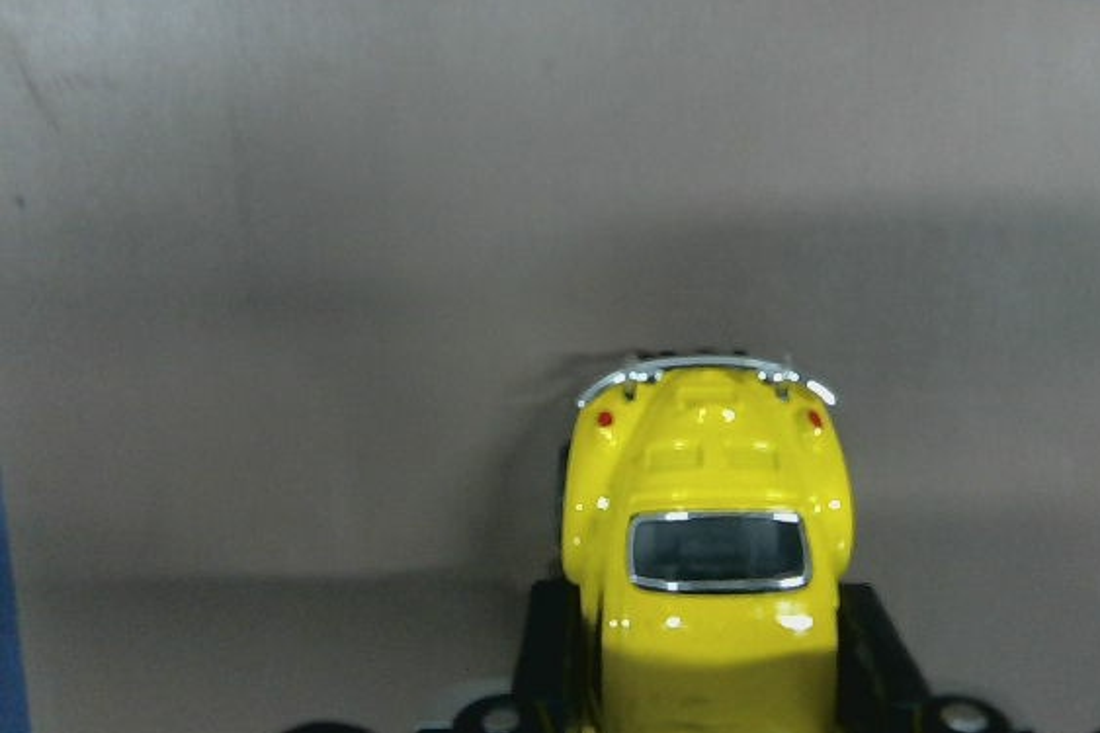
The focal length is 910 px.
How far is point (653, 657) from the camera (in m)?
0.123
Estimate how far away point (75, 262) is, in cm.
15.2
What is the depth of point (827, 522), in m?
0.134
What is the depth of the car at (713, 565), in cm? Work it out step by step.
Real span ~ 4.3 cm
Endpoints: (561, 565), (846, 565)
Apparent span = 846 - 561 = 285 px
Depth = focal length * real span / apparent span = 910 * 4.3 / 285 = 13.7 cm
